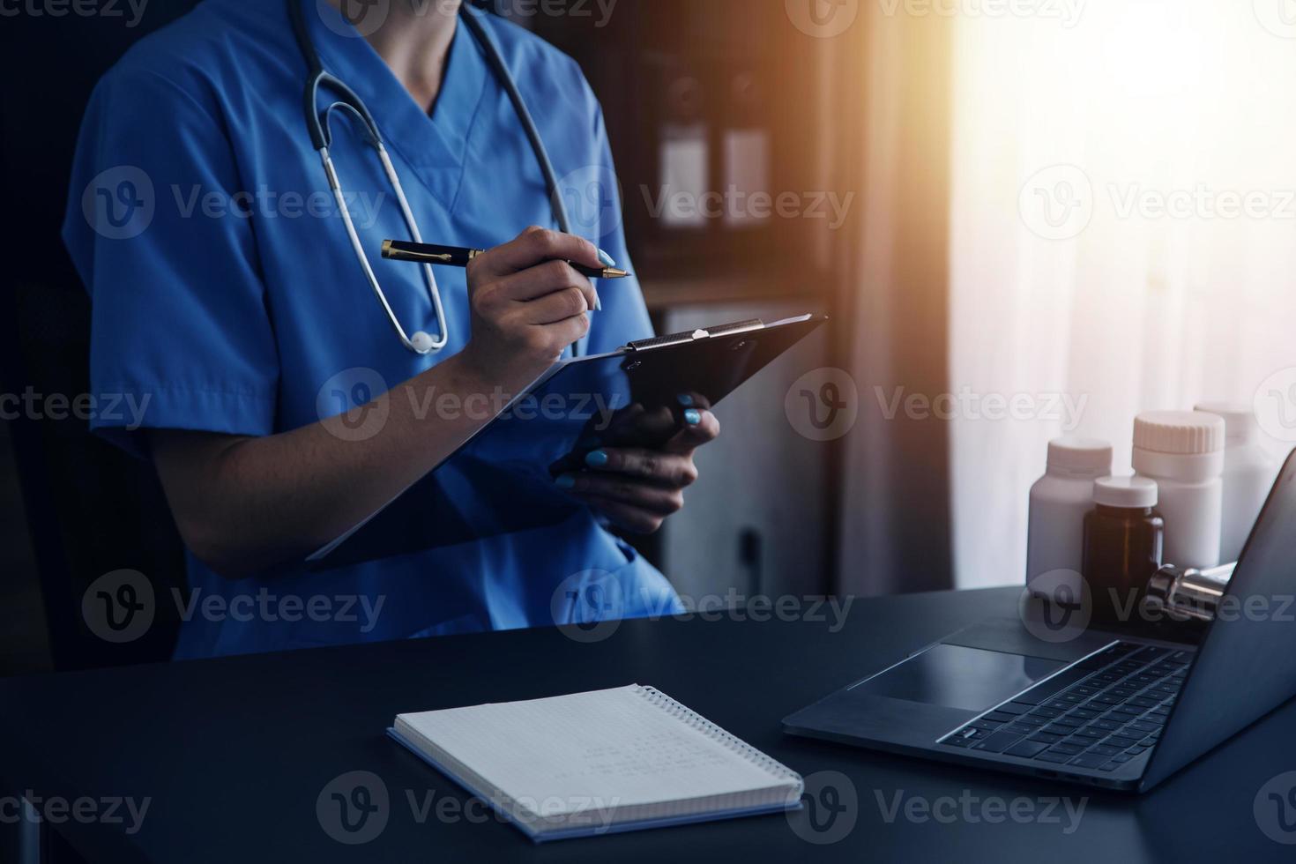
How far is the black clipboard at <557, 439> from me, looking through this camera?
121.9 centimetres
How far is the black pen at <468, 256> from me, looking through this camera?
121.1 centimetres
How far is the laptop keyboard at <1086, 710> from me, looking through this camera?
100.7 centimetres
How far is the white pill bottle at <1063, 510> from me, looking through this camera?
117.3 centimetres
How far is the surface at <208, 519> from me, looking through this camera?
126.0 centimetres
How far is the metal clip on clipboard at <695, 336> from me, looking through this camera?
115.3 centimetres
